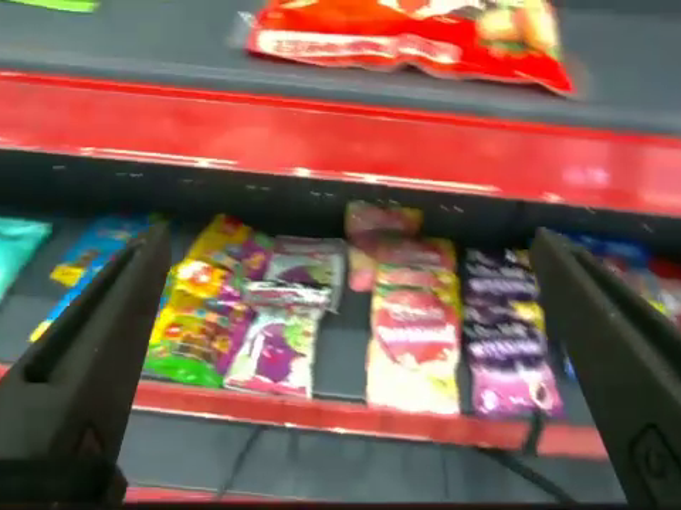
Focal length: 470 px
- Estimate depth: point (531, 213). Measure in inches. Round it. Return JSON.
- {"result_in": 27}
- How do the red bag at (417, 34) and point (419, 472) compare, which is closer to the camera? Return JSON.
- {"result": "red bag at (417, 34)"}
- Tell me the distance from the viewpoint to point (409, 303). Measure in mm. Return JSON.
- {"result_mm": 606}
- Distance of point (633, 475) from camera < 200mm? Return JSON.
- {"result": true}
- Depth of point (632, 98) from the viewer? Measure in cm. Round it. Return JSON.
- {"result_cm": 26}
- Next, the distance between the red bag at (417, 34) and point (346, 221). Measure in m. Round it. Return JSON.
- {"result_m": 0.46}
